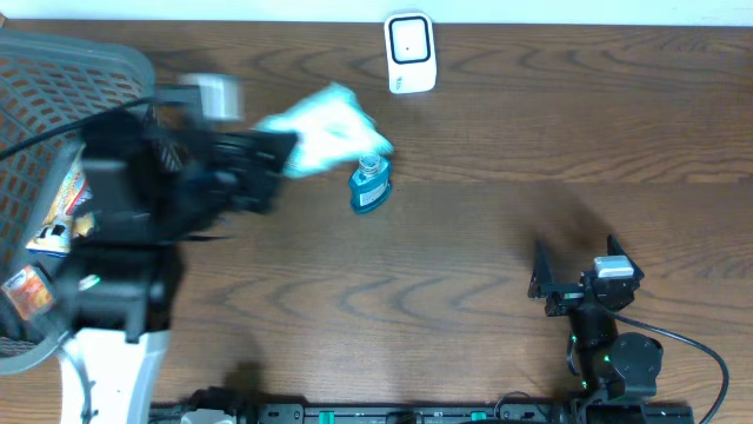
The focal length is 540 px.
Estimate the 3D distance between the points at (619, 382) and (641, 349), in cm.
4.4
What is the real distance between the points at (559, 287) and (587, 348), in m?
0.083
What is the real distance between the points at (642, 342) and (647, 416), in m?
0.110
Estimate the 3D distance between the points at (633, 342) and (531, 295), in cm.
16.1
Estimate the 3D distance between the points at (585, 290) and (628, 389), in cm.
14.6
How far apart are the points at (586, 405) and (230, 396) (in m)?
0.450
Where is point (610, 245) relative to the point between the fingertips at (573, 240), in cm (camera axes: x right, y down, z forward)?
4.8, 0.6, -1.0
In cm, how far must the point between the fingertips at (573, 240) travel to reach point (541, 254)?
6.1
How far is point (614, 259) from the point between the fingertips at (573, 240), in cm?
6.2
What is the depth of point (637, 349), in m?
0.599
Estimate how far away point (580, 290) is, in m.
0.697
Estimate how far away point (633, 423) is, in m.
0.632
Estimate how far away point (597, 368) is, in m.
0.639
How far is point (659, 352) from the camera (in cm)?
59.7
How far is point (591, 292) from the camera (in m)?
0.695
